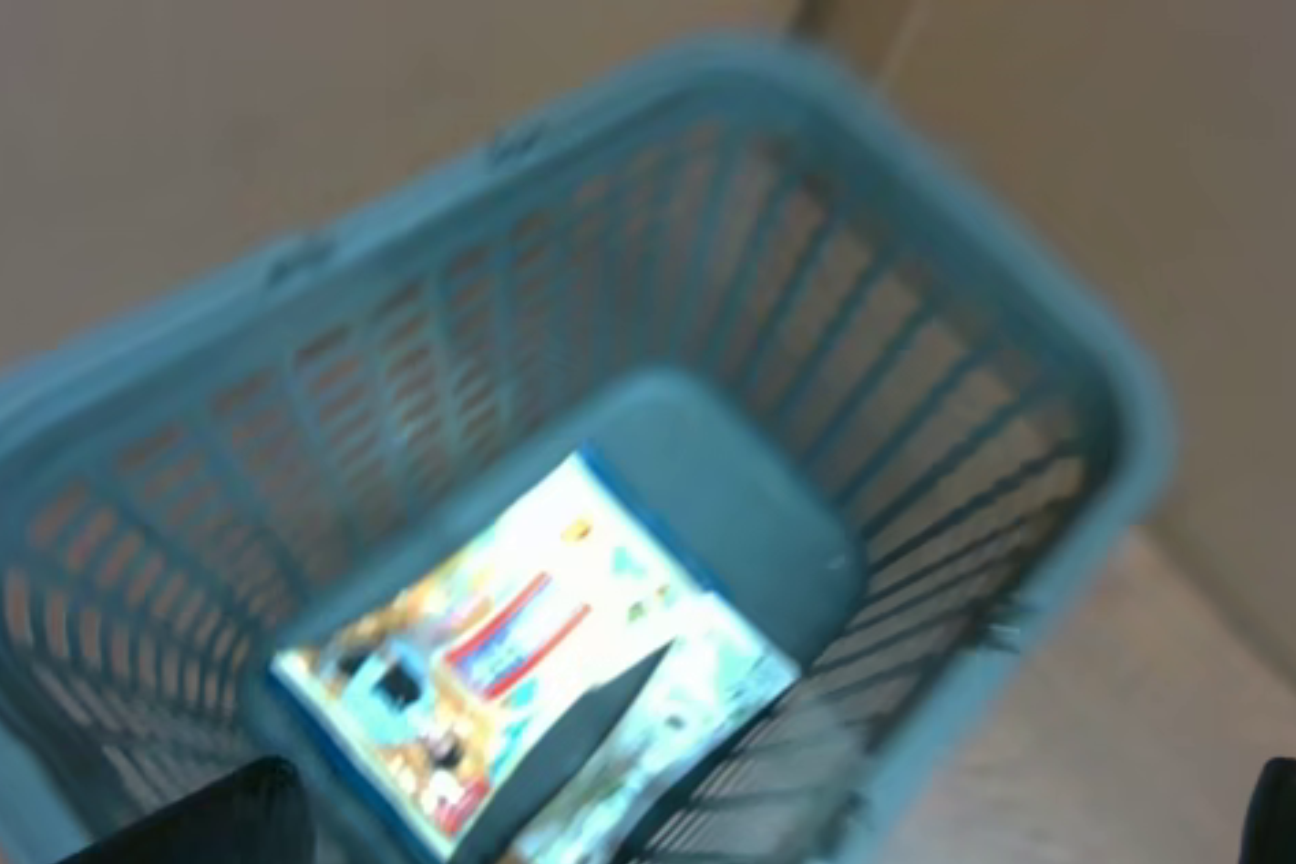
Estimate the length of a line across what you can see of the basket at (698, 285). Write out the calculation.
True span ≈ 45.4 cm
Opposite edges: (15, 857), (1110, 320)
Span in pixels = √((1110 − 15)² + (857 − 320)²) = 1220 px
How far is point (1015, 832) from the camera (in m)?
0.075
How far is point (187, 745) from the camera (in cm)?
36.5
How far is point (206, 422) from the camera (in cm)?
33.7
